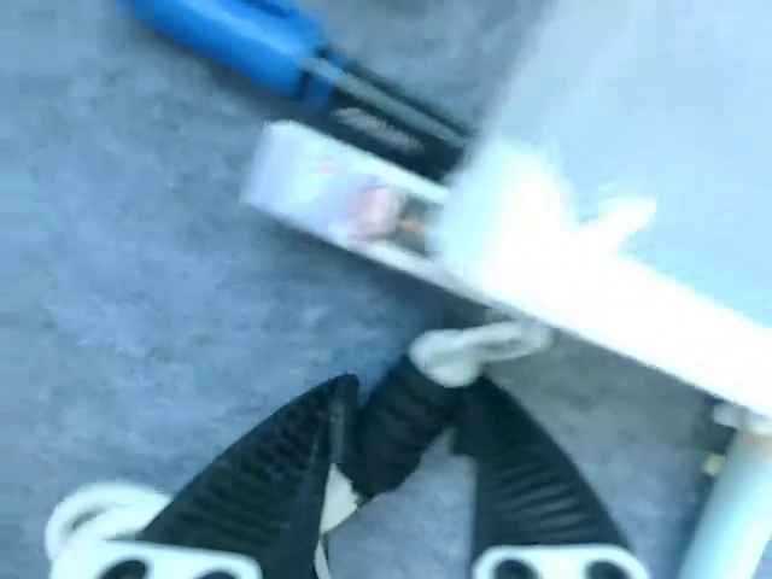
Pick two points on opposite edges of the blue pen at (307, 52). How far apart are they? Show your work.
Actual size ~ 1.3 cm
Opposite edges: (282, 95), (322, 28)
Size in pixels = sqrt((322 - 282)**2 + (95 - 28)**2) = 78 px
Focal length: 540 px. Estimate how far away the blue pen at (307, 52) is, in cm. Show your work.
Distance from the camera = focal length * actual size / size in pixels = 540 * 1.3 / 78 = 9.0 cm
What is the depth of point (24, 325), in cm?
12.1
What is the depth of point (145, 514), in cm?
12.7
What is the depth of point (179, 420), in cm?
12.4
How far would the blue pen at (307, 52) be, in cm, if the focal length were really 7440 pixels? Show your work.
Distance from the camera = focal length * actual size / size in pixels = 7440 * 1.3 / 78 = 124.0 cm
